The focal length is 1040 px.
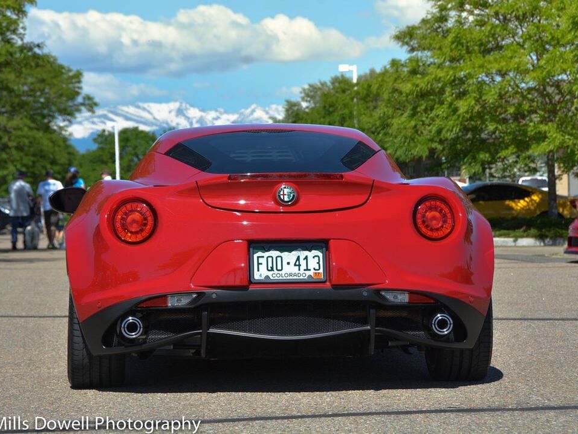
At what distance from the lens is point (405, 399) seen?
16.1 feet

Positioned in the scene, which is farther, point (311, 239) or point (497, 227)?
point (497, 227)

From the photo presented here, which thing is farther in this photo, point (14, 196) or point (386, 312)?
point (14, 196)

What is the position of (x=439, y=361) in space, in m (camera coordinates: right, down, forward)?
(0.78, 0.74, 5.35)

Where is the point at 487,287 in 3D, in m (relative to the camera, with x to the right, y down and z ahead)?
(0.97, 0.34, 5.07)

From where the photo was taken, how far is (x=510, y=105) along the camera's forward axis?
87.2 feet

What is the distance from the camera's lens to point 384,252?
485 centimetres

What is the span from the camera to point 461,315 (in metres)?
4.94

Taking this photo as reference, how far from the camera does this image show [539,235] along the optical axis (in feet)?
81.4

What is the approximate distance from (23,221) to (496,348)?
718 inches

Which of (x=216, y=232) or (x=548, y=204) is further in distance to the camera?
(x=548, y=204)

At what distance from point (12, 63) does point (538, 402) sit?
71.7 ft

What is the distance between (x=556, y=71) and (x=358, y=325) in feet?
67.4

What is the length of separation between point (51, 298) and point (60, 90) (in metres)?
48.9

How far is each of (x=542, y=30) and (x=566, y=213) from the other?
21.7 ft

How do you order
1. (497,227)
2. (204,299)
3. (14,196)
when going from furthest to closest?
(497,227) → (14,196) → (204,299)

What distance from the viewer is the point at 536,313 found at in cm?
868

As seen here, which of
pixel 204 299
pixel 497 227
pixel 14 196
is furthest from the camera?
pixel 497 227

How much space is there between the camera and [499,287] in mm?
11603

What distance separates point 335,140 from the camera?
19.2ft

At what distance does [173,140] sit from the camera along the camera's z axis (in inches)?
228

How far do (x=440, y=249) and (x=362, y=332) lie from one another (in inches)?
21.3

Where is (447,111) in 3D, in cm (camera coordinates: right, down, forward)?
(410, -274, 2694)
